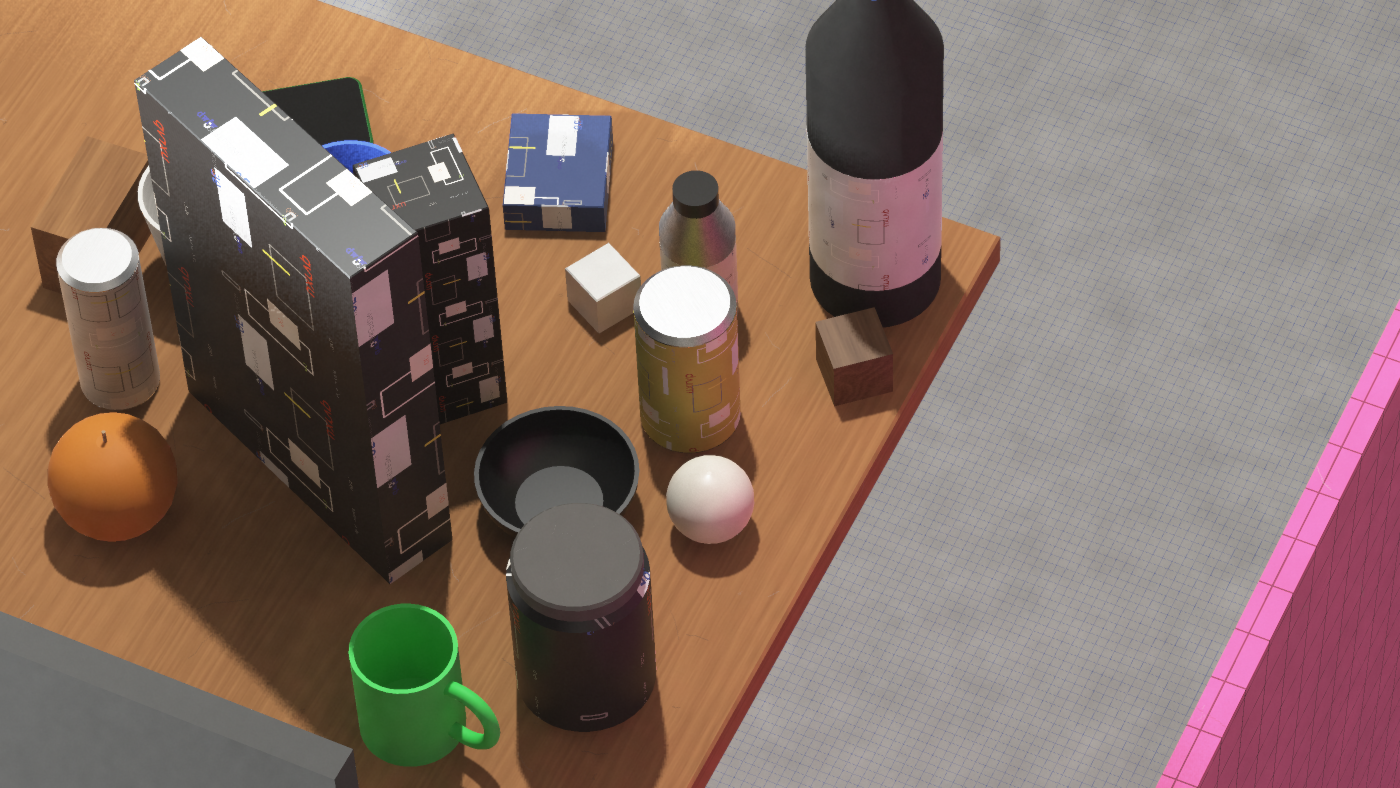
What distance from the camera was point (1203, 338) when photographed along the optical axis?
15.106ft

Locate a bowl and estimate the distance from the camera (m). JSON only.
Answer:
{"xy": [554, 465], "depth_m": 3.429}

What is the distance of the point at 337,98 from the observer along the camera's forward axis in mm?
3620

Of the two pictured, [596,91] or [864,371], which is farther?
[596,91]

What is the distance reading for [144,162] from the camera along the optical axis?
3516mm

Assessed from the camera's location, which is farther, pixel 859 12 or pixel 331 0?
pixel 331 0

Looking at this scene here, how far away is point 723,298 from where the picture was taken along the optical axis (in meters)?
3.359

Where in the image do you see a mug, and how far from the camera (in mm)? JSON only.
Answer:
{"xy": [413, 687], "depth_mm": 3327}

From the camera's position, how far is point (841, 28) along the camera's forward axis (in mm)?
3301

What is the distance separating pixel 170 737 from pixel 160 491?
71.9cm

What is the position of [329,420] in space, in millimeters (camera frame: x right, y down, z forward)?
(-232, 17, 3296)

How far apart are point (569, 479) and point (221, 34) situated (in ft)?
1.528

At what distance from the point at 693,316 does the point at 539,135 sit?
273 millimetres

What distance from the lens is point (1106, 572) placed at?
14.619 ft

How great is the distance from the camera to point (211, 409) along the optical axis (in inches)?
136.35

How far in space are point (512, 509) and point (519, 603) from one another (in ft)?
0.622

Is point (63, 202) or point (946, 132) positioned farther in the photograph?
point (946, 132)

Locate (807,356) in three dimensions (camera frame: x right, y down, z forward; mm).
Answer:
(71, -25, 3483)

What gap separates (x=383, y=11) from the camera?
191.44 inches
